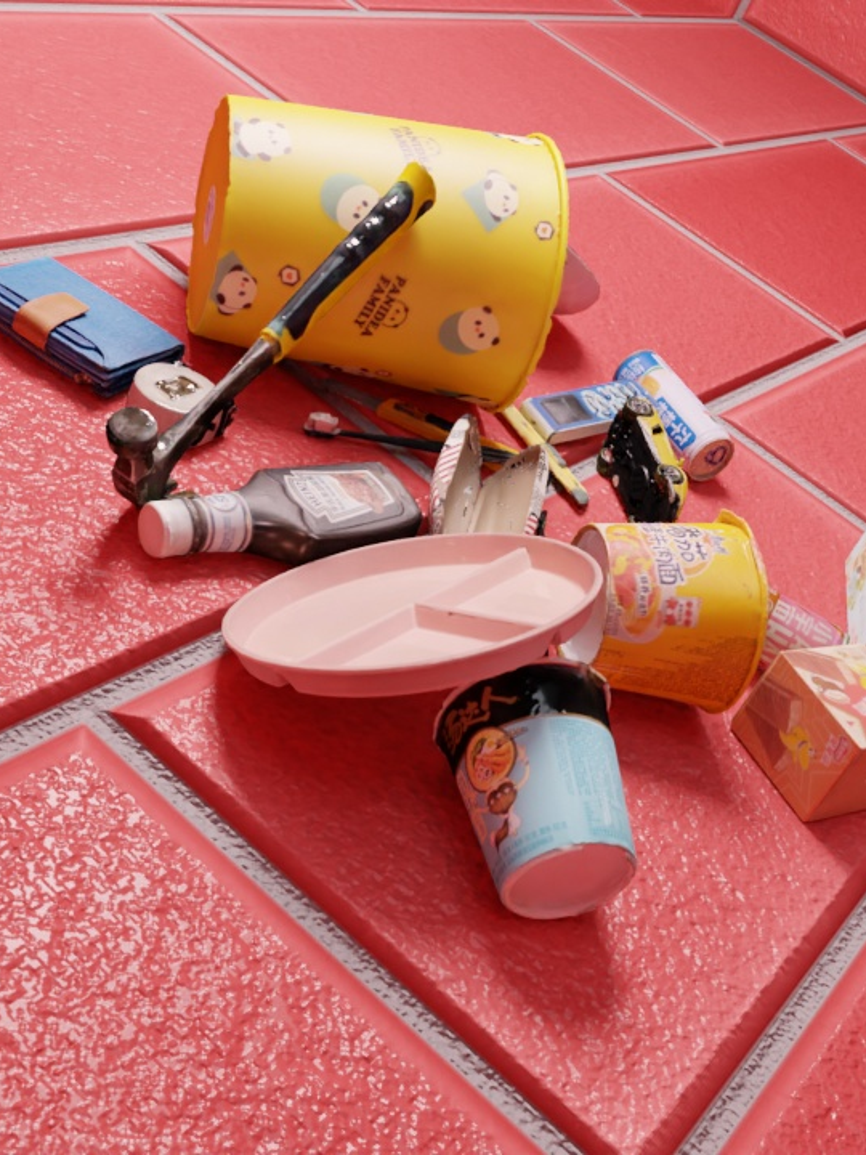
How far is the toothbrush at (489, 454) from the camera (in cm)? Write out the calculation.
Opposite edges: (305, 423), (510, 456)
Real size across the view ≈ 16.3 cm
Apparent size = sqrt((510 - 305)^2 + (456 - 423)^2) = 208 px
Focal length ≈ 1470 px
Depth = focal length * real size / apparent size = 1470 * 16.3 / 208 = 115.2 cm
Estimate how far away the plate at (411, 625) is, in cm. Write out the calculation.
Opposite edges: (225, 645), (603, 582)
Real size across the view ≈ 23.1 cm
Apparent size = sqrt((603 - 225)^2 + (645 - 582)^2) = 383 px
Depth = focal length * real size / apparent size = 1470 * 23.1 / 383 = 88.7 cm
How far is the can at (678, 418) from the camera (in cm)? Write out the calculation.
Opposite edges: (632, 353), (721, 471)
Real size across the view ≈ 13.5 cm
Apparent size = sqrt((721 - 632)^2 + (471 - 353)^2) = 148 px
Depth = focal length * real size / apparent size = 1470 * 13.5 / 148 = 134.1 cm
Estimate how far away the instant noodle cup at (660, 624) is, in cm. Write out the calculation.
Opposite edges: (720, 510), (719, 712)
Real size across the view ≈ 13.9 cm
Apparent size = sqrt((720 - 719)^2 + (712 - 510)^2) = 202 px
Depth = focal length * real size / apparent size = 1470 * 13.9 / 202 = 101.2 cm
